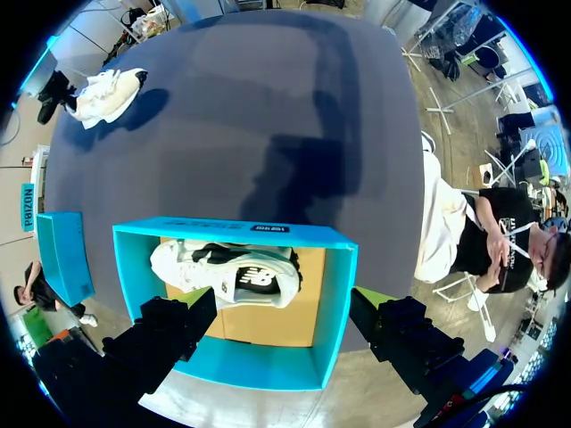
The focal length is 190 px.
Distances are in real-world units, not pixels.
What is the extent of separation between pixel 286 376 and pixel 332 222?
0.33 m

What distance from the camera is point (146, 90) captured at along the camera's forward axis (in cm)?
32.0

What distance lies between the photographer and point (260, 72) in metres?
0.32

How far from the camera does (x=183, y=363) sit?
0.26 metres

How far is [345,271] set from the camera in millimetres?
236

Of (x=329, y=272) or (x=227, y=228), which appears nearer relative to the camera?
(x=227, y=228)

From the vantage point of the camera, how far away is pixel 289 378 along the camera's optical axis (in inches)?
10.80

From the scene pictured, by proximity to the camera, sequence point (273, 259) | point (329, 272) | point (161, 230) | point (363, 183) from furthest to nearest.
1. point (363, 183)
2. point (329, 272)
3. point (273, 259)
4. point (161, 230)

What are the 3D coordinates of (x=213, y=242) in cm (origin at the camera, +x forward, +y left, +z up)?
(31.3, 12.3, -4.3)

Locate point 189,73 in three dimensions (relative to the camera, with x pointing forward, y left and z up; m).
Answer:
(0.319, 0.234, 0.359)

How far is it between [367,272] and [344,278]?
16.4cm

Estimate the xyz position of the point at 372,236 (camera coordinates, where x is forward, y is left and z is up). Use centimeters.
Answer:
(35.6, -18.1, -3.8)

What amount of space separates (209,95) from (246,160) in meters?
0.19

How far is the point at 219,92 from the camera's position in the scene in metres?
0.33

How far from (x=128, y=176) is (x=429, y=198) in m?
0.81

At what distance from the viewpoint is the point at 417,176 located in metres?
0.34

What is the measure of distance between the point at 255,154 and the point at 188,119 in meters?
0.18

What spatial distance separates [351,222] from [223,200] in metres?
0.25

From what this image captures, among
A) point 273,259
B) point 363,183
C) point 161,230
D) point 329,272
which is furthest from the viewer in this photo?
point 363,183

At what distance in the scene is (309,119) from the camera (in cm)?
33.5

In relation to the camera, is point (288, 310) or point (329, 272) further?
point (288, 310)

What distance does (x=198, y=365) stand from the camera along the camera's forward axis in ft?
0.90

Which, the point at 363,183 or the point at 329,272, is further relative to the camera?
the point at 363,183
